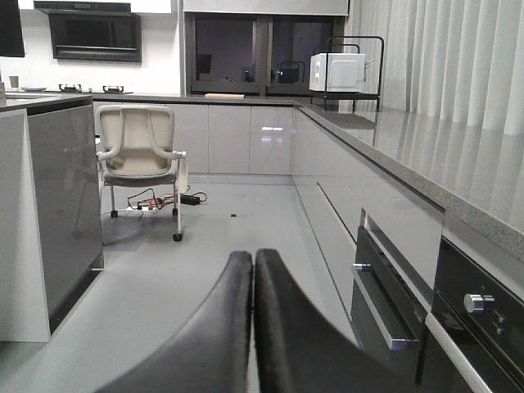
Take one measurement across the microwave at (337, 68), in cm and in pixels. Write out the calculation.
Actual span ≈ 23.4 cm
Opposite edges: (337, 53), (337, 91)
Span in the image = 91 - 53 = 38 px
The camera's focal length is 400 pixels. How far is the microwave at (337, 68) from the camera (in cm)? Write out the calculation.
Distance from the camera = focal length × actual span / span in the image = 400 × 23.4 / 38 = 246.3 cm
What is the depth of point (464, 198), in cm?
74.5
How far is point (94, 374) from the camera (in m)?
1.410
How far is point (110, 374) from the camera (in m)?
1.413
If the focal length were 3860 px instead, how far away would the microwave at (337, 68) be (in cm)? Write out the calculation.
Distance from the camera = focal length × actual span / span in the image = 3860 × 23.4 / 38 = 2376.9 cm
